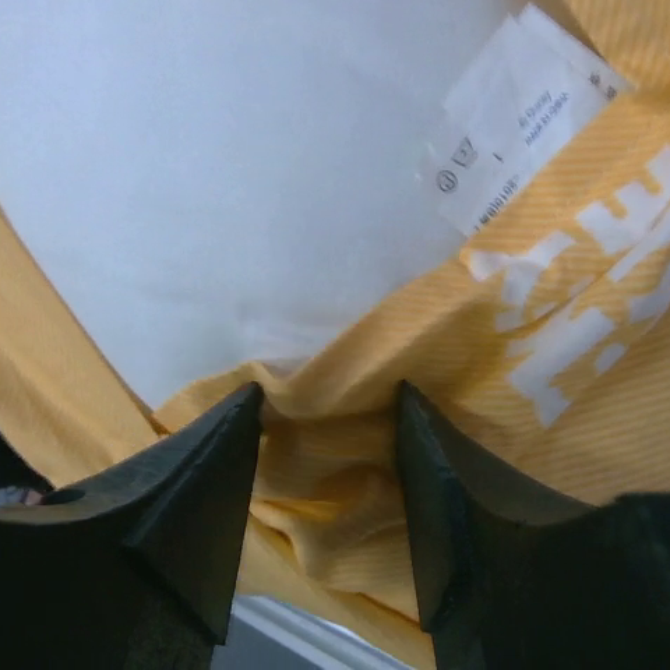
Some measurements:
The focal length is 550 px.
Question: How far is the small white tag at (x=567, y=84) from the fingertips along the camera's axes (x right, y up, z backward)? Express x, y, z in m as the signed offset from the fingertips to it.
Answer: 0.057, 0.077, 0.020

